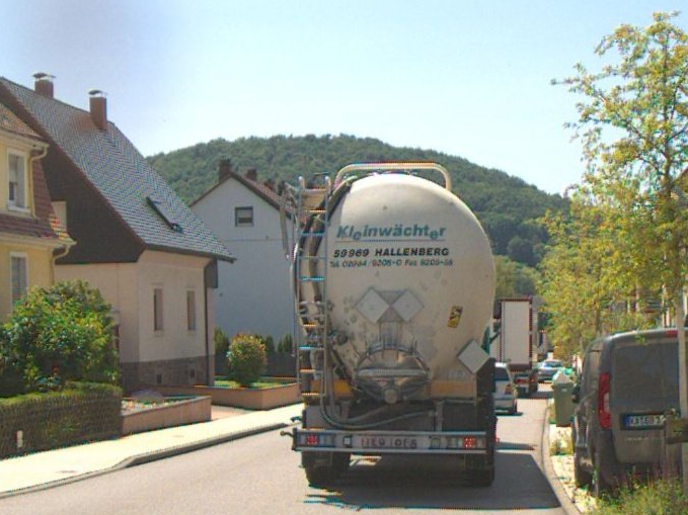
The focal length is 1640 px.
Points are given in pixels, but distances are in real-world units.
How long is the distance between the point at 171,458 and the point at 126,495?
800 cm

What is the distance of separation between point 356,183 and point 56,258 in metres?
24.4

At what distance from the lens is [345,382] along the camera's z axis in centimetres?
1966

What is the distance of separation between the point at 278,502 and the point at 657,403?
4.80m

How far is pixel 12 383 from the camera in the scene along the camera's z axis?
33993 mm

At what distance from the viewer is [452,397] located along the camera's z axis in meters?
19.6

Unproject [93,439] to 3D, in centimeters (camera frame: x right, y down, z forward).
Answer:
(-484, 336, 3161)

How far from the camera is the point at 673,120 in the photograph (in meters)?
16.1

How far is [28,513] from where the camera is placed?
690 inches

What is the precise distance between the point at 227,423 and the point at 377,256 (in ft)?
72.8

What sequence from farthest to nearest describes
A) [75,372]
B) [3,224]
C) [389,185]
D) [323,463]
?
1. [3,224]
2. [75,372]
3. [323,463]
4. [389,185]

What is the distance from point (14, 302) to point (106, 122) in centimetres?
2072

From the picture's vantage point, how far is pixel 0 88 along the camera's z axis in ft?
168

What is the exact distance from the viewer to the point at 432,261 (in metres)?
19.1

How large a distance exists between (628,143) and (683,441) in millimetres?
2886

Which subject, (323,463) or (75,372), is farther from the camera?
(75,372)

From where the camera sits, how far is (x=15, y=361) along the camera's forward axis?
3289 cm

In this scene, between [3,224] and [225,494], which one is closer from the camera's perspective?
[225,494]

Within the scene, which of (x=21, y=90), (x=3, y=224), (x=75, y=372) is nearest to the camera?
(x=75, y=372)

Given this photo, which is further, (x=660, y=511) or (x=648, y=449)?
(x=648, y=449)

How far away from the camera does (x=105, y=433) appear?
107 ft

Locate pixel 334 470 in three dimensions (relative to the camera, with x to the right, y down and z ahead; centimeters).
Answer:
(-11, 270, 2160)

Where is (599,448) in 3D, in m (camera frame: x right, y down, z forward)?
(2.82, 2.01, 17.92)
